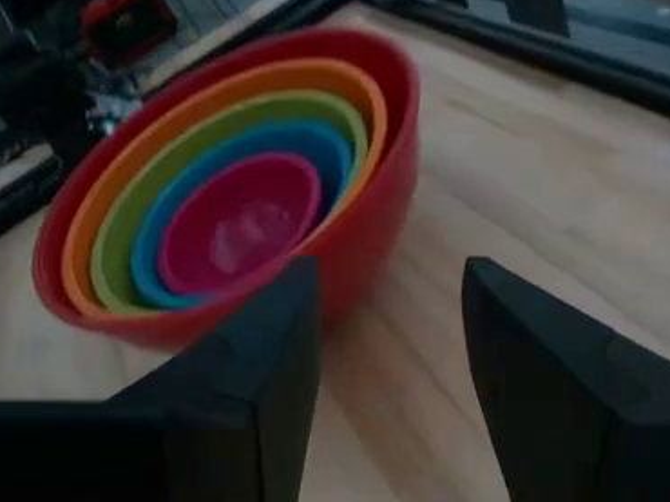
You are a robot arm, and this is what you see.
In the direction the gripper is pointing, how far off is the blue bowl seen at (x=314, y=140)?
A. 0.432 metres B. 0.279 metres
B.
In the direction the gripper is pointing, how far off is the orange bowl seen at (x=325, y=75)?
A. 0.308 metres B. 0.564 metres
A.
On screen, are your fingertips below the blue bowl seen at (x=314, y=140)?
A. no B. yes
B.
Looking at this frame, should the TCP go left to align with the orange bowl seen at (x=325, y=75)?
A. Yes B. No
A.
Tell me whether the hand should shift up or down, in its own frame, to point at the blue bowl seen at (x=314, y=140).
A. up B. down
B.
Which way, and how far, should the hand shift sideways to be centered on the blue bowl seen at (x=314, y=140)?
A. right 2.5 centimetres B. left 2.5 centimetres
B.
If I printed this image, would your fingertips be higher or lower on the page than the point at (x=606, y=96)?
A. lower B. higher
A.
